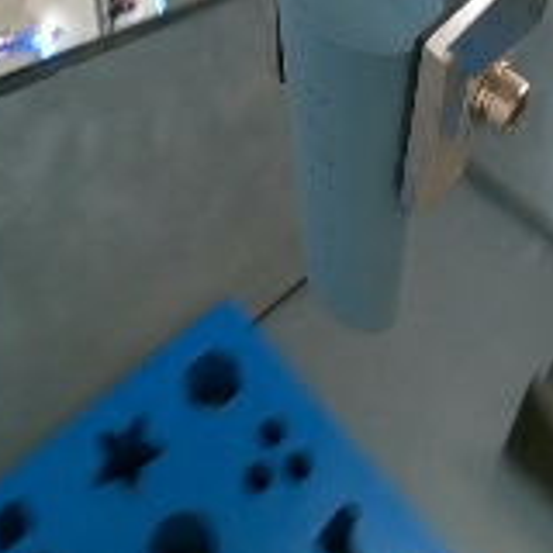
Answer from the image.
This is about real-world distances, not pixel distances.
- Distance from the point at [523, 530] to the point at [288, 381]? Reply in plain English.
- The point at [288, 381] and the point at [523, 530] sit about 0.19 m from each other.
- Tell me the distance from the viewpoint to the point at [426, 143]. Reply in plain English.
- The camera sees the point at [426, 143] at a depth of 0.11 m.
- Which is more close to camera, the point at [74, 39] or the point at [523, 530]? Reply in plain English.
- The nearer to the camera, of the point at [74, 39] and the point at [523, 530], is the point at [523, 530].
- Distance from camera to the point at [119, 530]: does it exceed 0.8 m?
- No.
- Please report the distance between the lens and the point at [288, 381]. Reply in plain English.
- The camera is separated from the point at [288, 381] by 0.40 m.
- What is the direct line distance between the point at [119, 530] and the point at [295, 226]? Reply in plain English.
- A string stretched from the point at [119, 530] to the point at [295, 226] would measure 0.26 m.
